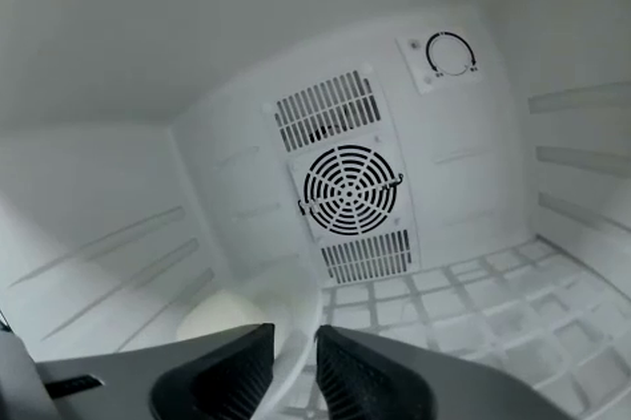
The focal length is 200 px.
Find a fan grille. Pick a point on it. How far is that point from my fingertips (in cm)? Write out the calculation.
Where the fingertips would meet: at (283, 320), depth ~ 10.7 cm
Fan grille: at (352, 196), depth ~ 17.3 cm
Forward = object depth - fingertip depth = 17.3 - 10.7 = 6.6 cm
Right of the fingertips ~ 5.6 cm
Down from the fingertips ~ -8.0 cm
Distance = sqrt(forward**2 + right**2 + down**2) = sqrt(6.6**2 + 5.6**2 + (-8.0)**2) = 11.8 cm
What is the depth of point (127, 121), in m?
0.15
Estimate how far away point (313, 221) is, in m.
0.20
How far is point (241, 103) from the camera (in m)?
0.17
